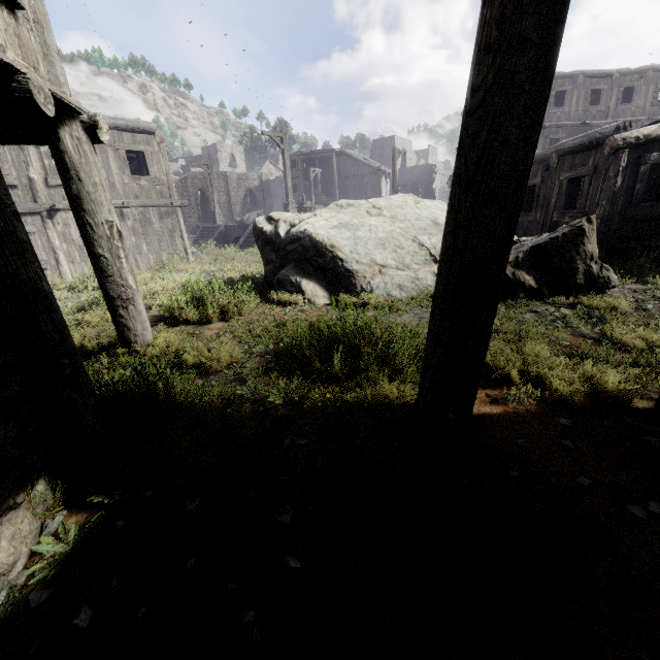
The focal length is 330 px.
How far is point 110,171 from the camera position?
1266 cm

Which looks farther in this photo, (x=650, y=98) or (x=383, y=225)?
(x=650, y=98)

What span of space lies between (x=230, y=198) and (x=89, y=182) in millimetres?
42403

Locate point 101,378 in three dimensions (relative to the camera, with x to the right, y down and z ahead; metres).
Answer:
(-2.85, 0.61, 4.11)

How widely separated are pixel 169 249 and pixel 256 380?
522 inches

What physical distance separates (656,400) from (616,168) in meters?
8.34

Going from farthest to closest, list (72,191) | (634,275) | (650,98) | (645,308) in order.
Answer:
(650,98) > (634,275) > (645,308) > (72,191)

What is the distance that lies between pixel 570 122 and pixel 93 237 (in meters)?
28.6

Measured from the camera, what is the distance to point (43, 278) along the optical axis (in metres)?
2.29

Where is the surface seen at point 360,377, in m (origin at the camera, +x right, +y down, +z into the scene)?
(0.35, 0.55, 3.76)

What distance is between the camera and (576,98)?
21438mm

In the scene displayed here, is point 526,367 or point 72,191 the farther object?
point 72,191

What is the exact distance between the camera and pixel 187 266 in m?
13.3

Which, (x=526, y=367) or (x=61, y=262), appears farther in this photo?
(x=61, y=262)

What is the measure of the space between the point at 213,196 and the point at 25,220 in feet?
53.0

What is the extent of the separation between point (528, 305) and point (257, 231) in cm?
632

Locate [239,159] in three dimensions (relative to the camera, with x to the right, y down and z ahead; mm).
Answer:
(-18286, -34587, 66875)

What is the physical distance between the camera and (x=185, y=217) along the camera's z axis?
39281mm

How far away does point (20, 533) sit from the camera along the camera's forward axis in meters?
1.86

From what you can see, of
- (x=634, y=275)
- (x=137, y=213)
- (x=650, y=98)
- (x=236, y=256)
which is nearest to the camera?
(x=634, y=275)

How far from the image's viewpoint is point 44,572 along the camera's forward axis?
176 centimetres

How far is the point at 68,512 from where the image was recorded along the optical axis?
2186 mm

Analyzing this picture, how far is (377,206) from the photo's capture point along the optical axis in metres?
8.84
